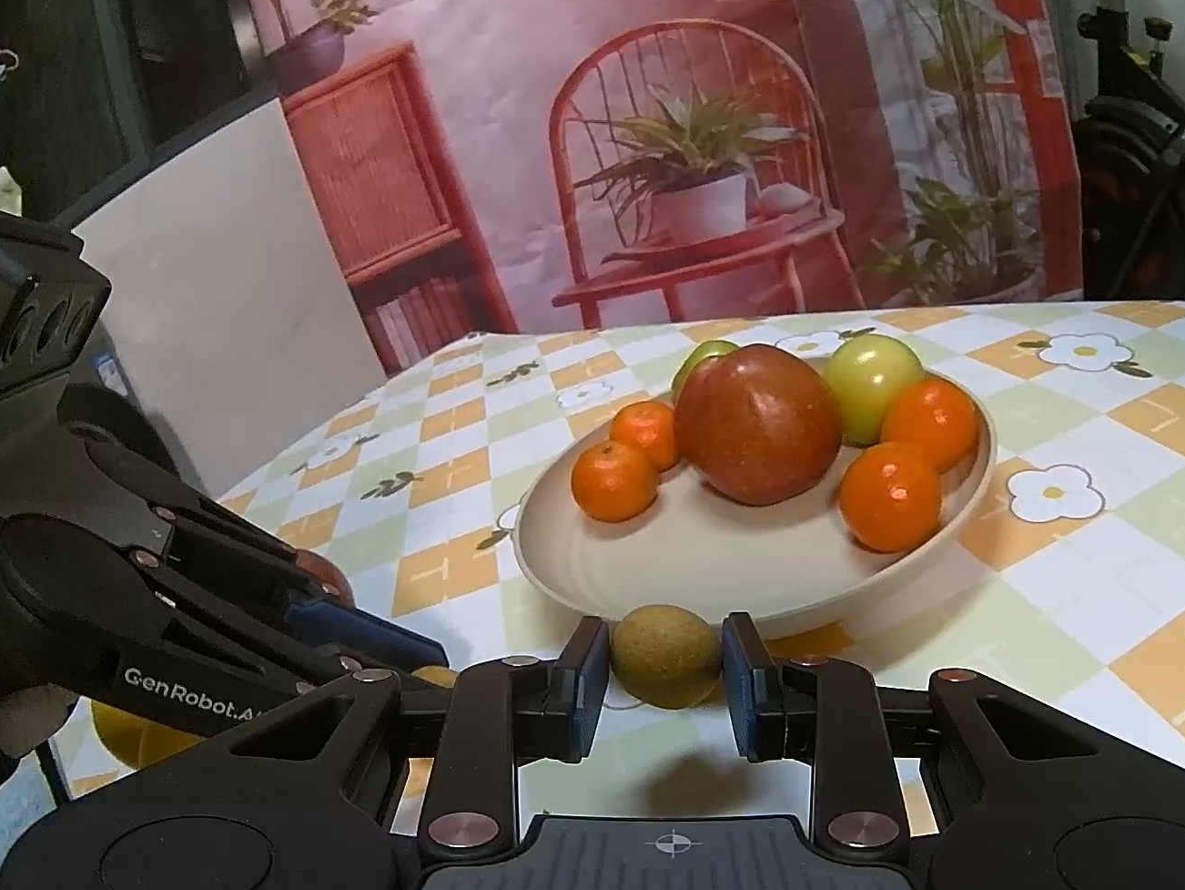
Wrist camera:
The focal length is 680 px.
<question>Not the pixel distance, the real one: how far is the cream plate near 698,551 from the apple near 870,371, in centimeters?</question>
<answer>I'd say 10.2 cm.</answer>
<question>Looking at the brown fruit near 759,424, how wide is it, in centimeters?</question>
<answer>About 6.6 cm, judging by the image.</answer>
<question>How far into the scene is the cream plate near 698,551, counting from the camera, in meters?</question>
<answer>Roughly 0.264 m.</answer>
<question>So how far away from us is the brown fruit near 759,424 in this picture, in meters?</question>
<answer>I'd estimate 0.252 m.</answer>
